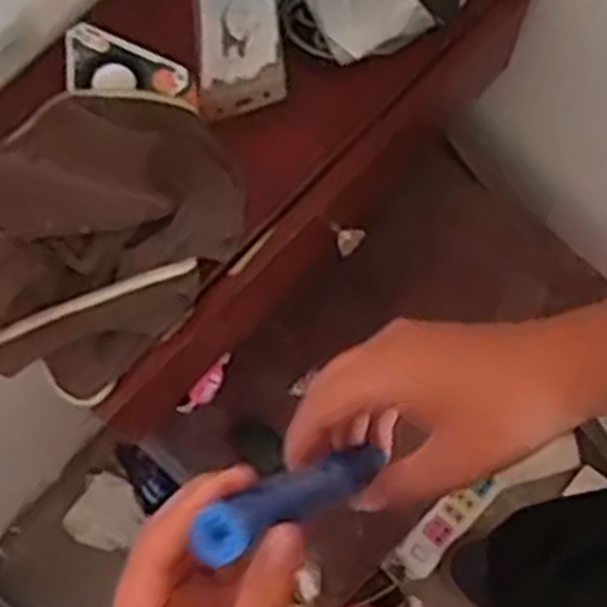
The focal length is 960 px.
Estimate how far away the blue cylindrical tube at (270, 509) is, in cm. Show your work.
Endpoints: (189, 553), (378, 448)
Physical size ≈ 9.2 cm
Size in the image = √((378 − 189)² + (553 − 448)²) = 216 px
Distance from the camera = focal length × physical size ÷ size in the image = 960 × 9.2 ÷ 216 = 40.9 cm
